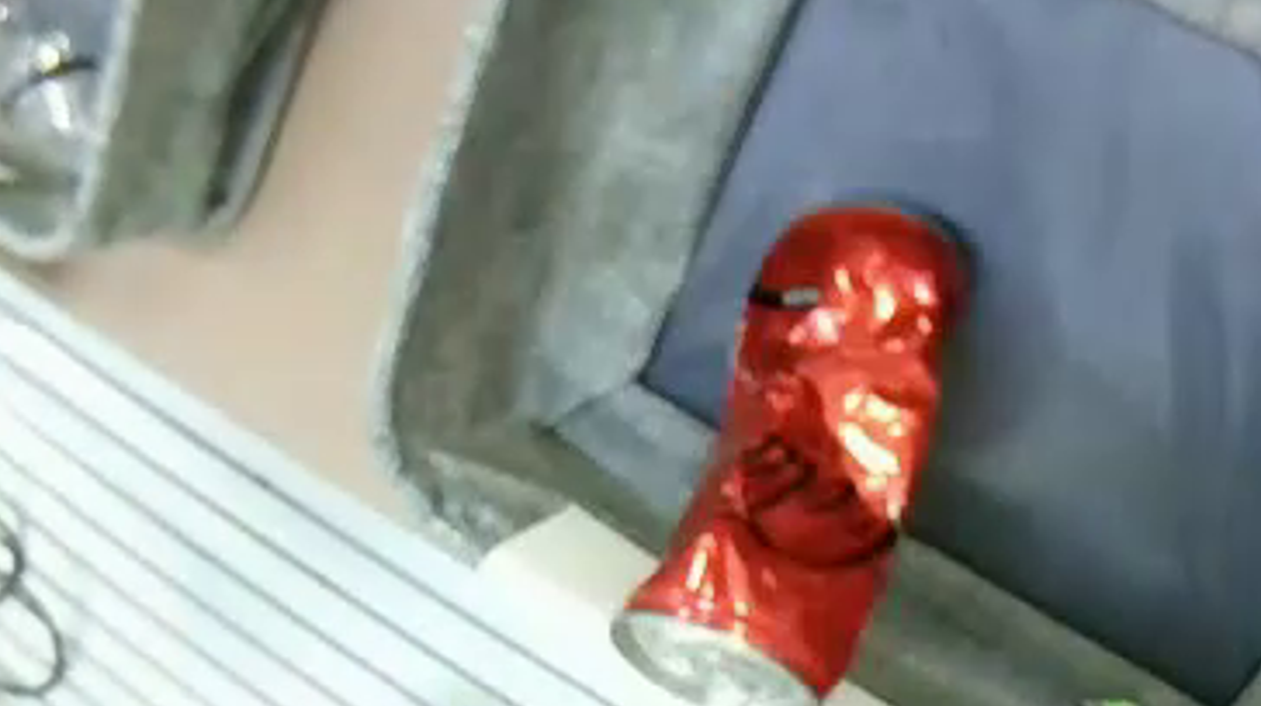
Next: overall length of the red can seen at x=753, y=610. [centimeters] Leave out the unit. 13.1
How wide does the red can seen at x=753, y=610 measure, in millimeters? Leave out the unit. 49
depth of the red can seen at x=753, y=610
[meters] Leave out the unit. 0.298
